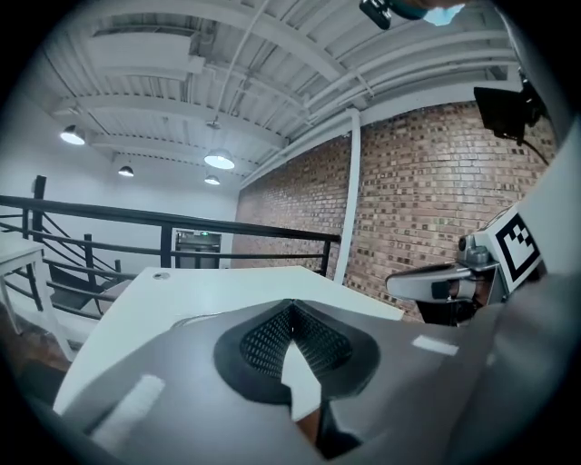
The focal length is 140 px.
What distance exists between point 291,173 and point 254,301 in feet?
8.325

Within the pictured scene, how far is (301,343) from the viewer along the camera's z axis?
0.086 m

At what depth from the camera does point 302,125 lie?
7.477 ft

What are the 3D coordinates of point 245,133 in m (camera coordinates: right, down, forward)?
(-0.855, -1.897, 2.264)

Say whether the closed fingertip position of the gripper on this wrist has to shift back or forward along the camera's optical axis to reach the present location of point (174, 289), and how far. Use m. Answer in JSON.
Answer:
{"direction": "forward", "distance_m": 0.223}

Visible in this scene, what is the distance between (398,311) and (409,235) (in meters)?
0.885

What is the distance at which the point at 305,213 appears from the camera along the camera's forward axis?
208.8cm

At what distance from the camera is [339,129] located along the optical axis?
62.92 inches

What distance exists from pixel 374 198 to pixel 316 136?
1.496m

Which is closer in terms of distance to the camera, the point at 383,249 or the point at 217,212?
the point at 383,249

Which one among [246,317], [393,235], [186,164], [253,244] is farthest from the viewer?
[186,164]

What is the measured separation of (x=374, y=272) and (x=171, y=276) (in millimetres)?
1480

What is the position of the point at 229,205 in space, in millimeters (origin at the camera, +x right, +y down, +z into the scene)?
(-2527, -1073, 5405)

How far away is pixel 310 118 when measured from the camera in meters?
1.638

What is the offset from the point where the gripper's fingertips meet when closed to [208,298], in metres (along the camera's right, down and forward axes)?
(-0.245, 0.143, 0.232)

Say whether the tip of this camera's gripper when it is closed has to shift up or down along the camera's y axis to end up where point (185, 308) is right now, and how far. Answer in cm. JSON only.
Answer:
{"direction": "down", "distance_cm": 14.2}

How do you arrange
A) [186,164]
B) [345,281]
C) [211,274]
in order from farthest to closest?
[186,164], [345,281], [211,274]

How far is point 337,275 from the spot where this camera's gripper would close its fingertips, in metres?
1.384

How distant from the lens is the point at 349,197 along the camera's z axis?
1.305m

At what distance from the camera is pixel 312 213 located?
1.955 m

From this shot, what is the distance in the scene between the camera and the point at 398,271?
98.0 centimetres

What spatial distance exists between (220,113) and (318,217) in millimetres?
2612

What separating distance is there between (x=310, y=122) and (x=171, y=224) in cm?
216.0

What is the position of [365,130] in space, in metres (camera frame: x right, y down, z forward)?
(0.919, -1.225, 1.307)

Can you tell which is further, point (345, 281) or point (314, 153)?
point (314, 153)

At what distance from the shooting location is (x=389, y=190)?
110.1cm
